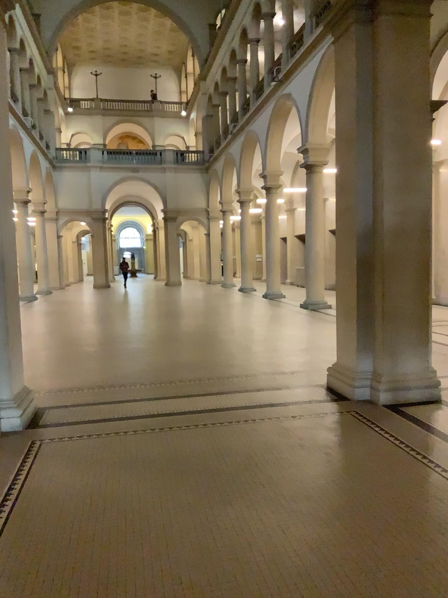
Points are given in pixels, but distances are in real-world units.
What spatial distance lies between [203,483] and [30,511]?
1.11 meters

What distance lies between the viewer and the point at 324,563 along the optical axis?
8.17 feet

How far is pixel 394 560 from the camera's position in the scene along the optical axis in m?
2.49

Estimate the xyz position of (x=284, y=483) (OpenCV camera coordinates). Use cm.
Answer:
(42, 130, 337)

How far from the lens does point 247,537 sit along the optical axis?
2740 millimetres

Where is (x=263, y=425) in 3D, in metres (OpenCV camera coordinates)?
(0.37, 1.22, 4.55)

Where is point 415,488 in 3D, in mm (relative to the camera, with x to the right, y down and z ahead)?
(1261, 1283, 3256)

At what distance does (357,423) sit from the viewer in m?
4.52

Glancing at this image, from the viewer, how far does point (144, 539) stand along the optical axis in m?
2.74

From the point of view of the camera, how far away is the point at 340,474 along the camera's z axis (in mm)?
3488

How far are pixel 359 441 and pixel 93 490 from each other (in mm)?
2130

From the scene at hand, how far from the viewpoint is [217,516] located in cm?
297

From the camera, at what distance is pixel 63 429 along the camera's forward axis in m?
4.46

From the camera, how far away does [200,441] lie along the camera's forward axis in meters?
4.20
